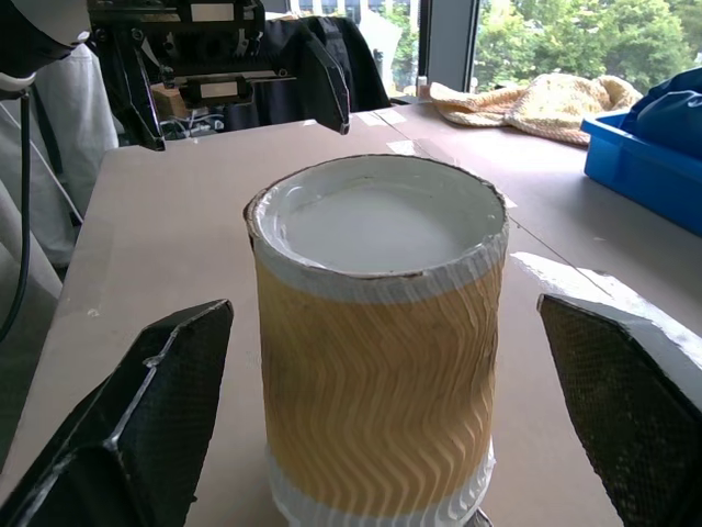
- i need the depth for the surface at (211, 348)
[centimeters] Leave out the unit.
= 8.4
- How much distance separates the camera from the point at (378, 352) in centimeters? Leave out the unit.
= 8.5
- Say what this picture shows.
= An upside-down paper cup with a wavy brown sleeve stands on a table between two black gripper fingers, with a blue bin and a bunched cloth farther back.
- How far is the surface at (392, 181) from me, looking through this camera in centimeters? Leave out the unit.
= 11.6
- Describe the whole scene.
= A close view from a gripper shows a tan and white ridged cup-like object on a pale tabletop, with a dark gripper finger on either side. Behind it are a blue bin, a crumpled cream and orange cloth, and black robotic equipment. Green trees are visible through the windows at the back.
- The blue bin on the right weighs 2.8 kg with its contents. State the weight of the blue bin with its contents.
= The blue bin with its contents weighs 2.8 kg.
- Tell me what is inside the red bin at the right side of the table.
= The bin on the right is blue, not red, and it holds something dark blue that looks like fabric or a bag.
